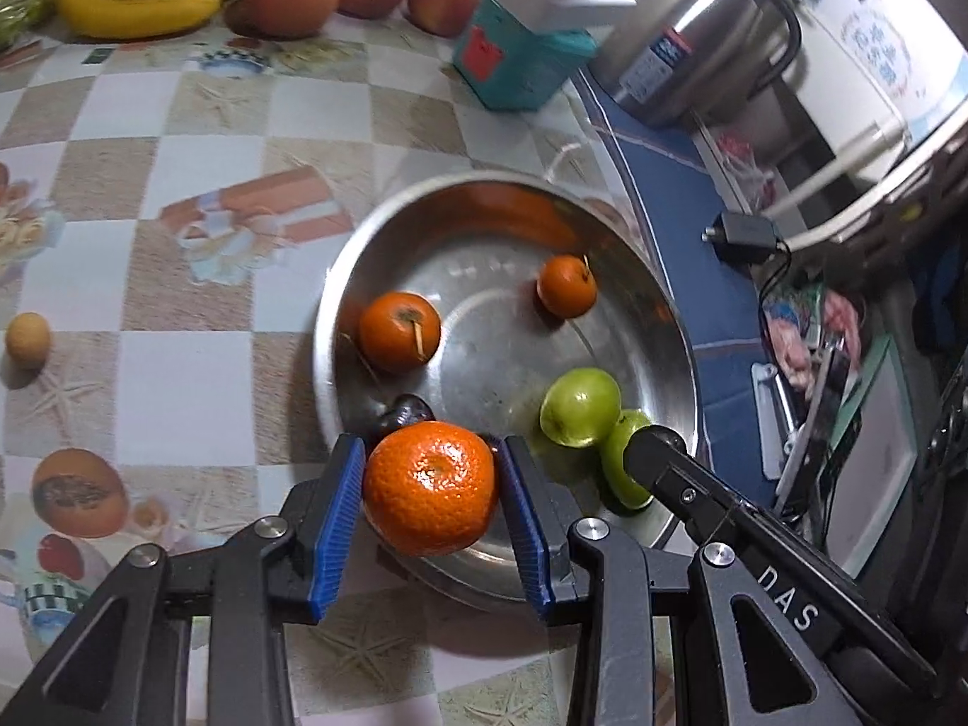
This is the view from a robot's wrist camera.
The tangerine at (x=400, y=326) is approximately 1.4 inches in width.
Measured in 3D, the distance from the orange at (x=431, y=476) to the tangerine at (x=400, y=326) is 3.5 inches.
